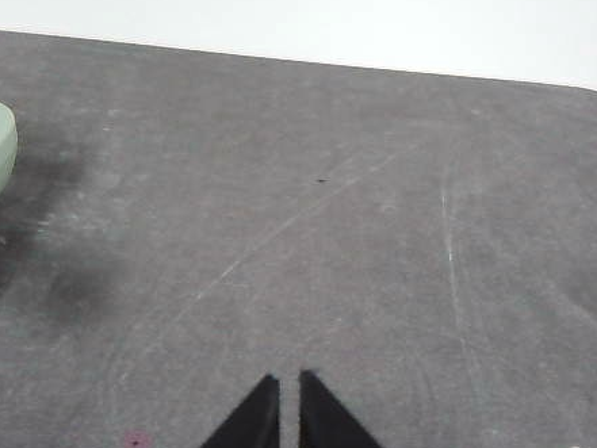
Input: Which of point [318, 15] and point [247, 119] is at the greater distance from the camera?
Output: point [318, 15]
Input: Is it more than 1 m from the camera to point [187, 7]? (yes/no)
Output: No
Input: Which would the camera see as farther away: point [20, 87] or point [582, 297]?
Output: point [20, 87]
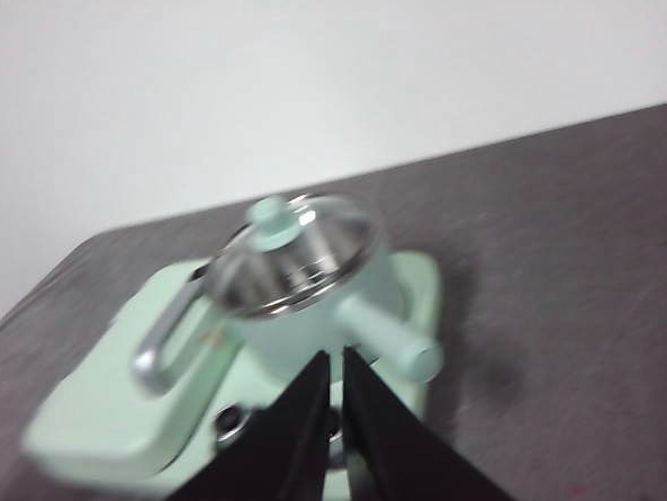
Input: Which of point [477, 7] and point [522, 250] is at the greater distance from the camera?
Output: point [477, 7]
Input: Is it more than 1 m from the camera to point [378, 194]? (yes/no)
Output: No
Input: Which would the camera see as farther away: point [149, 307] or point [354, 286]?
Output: point [149, 307]
